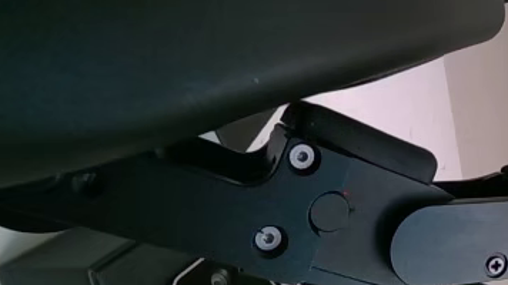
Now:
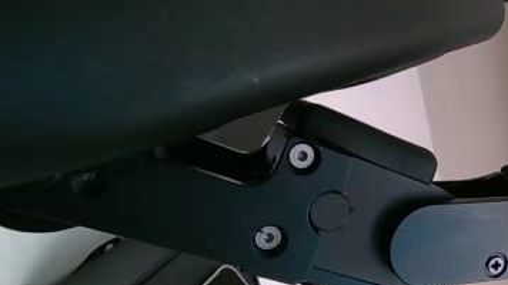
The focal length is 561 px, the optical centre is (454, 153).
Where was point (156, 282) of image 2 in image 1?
[142, 253]
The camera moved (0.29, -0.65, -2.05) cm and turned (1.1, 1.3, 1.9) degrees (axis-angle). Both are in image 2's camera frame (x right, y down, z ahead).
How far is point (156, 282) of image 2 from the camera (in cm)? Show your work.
Same point in image 1: (142, 253)
Lens distortion: small
Corrected for the turn = (142, 253) rotated by (-1.1, -1.3, -1.9) degrees = (128, 276)
Shift in x = 128 - 156 = -28 px
Pixels from centre = 128 - 454 = -326 px
Depth = (focal length · move right - pixels from centre · move ahead) / shift = (561 · 0.29 - (-326) · (-2.05)) / (-28) = (162.69 - 668.3) / (-28) = -505.61 / (-28) = 18.1 cm
